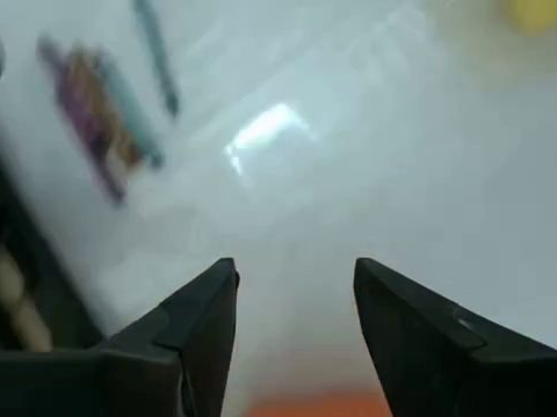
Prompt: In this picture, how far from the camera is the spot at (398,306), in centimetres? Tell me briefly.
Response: 7.9 centimeters from the camera.

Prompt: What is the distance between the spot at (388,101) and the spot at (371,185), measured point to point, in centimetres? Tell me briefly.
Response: Straight line: 5.2 centimeters.

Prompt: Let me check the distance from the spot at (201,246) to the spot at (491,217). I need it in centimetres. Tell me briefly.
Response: Approximately 17.4 centimeters.

